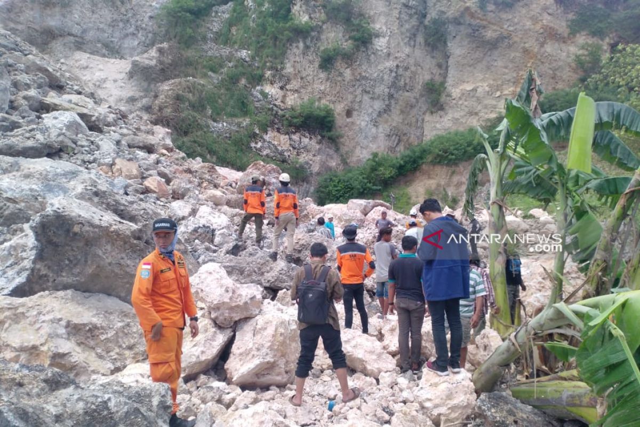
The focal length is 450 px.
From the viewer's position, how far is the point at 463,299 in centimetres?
415

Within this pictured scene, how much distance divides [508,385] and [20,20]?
2305 centimetres

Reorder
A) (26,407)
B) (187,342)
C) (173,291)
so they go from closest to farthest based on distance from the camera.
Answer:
(26,407) < (173,291) < (187,342)

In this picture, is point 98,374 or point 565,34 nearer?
point 98,374

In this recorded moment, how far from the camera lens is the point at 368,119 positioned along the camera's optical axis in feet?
72.0

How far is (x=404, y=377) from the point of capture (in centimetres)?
400

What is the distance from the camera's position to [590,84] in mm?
19547

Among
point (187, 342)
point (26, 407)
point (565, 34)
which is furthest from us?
point (565, 34)

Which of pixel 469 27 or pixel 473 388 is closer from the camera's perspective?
pixel 473 388

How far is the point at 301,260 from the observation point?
7.72m

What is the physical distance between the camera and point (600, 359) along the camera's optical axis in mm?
2377

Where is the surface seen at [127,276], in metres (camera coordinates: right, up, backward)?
(-1.90, -0.62, -4.43)

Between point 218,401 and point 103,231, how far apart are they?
2.05 metres

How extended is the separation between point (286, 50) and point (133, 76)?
7.20 metres

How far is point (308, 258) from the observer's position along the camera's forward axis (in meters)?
7.64

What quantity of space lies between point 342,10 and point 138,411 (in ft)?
73.8

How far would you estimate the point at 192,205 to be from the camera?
369 inches

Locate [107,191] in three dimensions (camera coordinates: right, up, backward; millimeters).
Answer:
(-2667, 271, -5641)

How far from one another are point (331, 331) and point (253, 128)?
17.2m

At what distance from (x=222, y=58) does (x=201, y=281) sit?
19.1 meters

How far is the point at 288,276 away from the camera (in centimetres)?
598

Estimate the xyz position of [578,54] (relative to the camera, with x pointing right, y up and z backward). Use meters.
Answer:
(12.28, 7.55, -21.31)

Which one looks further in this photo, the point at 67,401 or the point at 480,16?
the point at 480,16
